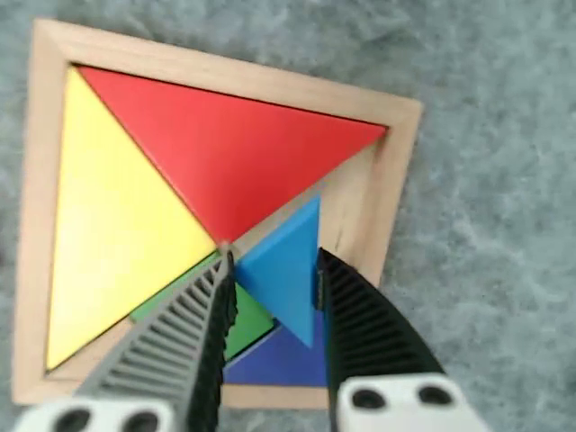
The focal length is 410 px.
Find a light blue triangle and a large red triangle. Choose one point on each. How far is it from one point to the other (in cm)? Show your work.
Light blue triangle: pixel (276, 270), depth ≈ 12.5 cm
Large red triangle: pixel (237, 157), depth ≈ 13.2 cm
Offset across the image ≈ 3.8 cm
Depth offset = 13.2 - 12.5 = 0.7 cm
Distance = √(offset across the image² + depth offset²) = √(3.8² + 0.7²) = 3.9 cm
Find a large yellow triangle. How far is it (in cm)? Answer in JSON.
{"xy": [129, 238], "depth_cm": 13.1}
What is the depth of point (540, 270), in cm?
17.8
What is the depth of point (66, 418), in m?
0.070
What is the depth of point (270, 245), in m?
0.124
